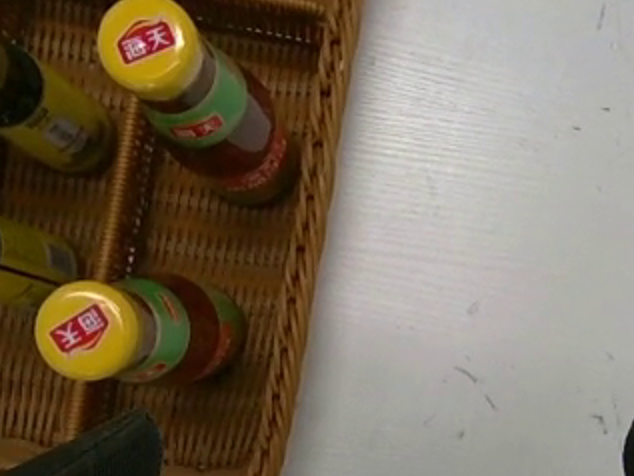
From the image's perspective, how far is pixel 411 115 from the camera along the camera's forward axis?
472mm

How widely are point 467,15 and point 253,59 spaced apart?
0.128 m

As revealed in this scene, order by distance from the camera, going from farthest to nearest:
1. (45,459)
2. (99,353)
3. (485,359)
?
1. (485,359)
2. (99,353)
3. (45,459)

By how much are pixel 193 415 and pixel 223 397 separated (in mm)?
20

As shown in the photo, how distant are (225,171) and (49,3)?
7.25 inches

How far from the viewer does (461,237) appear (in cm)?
46.2

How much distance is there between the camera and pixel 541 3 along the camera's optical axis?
47.5 centimetres

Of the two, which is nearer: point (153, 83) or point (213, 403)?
point (153, 83)

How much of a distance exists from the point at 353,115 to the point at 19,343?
0.231 metres

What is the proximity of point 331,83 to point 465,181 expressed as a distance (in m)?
0.104

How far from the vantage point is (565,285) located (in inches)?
17.91

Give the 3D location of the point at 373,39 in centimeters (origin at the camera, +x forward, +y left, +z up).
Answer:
(47.8, -3.4, 11.6)

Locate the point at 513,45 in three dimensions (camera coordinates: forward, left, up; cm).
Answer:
(47.3, -11.7, 11.5)

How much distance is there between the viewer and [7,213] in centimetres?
47.1

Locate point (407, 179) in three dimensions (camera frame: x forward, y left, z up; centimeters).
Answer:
(46.7, -5.4, 3.4)

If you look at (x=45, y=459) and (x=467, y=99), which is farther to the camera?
(x=467, y=99)

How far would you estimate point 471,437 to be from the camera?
448 mm

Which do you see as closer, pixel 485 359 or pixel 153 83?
pixel 153 83

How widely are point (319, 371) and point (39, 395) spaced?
15.9 cm

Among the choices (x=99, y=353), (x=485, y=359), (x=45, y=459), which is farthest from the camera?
(x=485, y=359)

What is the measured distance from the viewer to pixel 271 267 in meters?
0.461

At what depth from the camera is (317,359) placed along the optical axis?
0.458m

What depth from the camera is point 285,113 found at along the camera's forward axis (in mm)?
471
